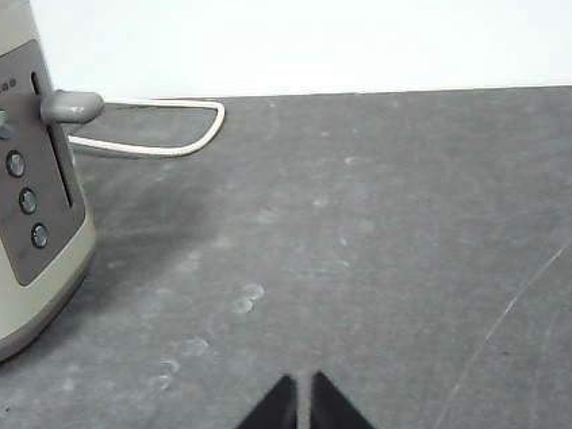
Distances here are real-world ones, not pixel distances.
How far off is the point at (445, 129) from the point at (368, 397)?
14.3 in.

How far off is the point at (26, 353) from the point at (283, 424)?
11.4 in.

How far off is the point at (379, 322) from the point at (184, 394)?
4.5 in.

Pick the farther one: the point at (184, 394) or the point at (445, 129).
The point at (445, 129).

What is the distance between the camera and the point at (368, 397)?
11.5 in.

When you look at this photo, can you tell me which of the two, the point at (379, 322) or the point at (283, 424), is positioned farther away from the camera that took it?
The point at (379, 322).

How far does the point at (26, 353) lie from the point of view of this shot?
13.5 in.

